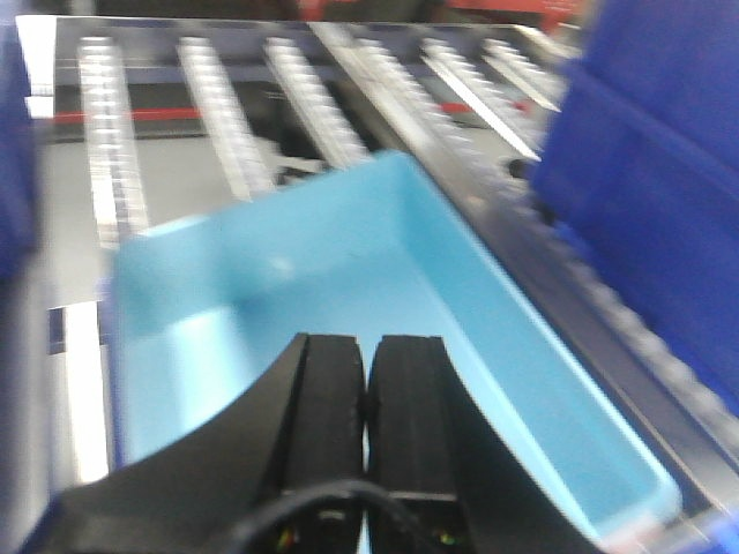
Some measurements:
From the lens, point (304, 487) is about 75 mm away.
Comparing how far point (109, 76) and point (476, 362) are from the camera, the farther is point (109, 76).
Between point (129, 42) and point (702, 30), the one that comes first in depth is point (702, 30).
The segment joining point (109, 76) and point (583, 464) has a length of 785 mm.
In camera coordinates, point (583, 464) has a depth of 381 mm.
The vector from point (476, 362) to point (129, 42) has a length of 755 mm.
